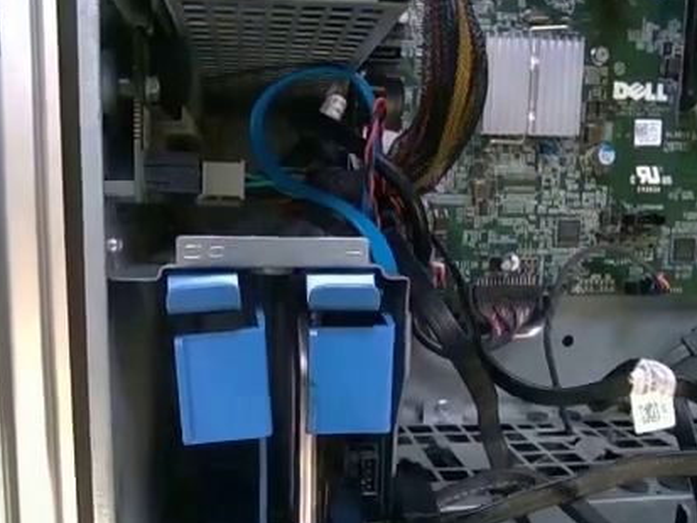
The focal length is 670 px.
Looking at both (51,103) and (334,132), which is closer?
(334,132)

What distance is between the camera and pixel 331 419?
0.157 m

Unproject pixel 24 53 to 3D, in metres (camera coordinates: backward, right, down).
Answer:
(-0.289, -0.142, -0.091)

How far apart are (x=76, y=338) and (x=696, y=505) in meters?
0.219

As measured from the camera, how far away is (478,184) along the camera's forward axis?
0.295 m

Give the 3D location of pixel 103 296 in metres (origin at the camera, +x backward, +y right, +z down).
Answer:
(-0.136, -0.051, 0.007)

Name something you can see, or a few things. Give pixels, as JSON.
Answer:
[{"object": "white wire tag", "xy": [652, 395]}]

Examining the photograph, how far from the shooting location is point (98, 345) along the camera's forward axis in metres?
0.137

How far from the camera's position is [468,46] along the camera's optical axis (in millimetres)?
211

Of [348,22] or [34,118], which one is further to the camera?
[34,118]

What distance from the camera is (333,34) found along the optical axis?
170mm

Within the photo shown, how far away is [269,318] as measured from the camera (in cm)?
16.2

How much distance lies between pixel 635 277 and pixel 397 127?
136mm

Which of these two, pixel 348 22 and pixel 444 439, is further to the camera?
pixel 444 439

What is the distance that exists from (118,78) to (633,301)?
26.3 cm

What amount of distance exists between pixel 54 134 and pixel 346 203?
160 mm

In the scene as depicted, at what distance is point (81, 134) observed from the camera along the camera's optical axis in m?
0.132

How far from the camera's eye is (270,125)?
224 millimetres
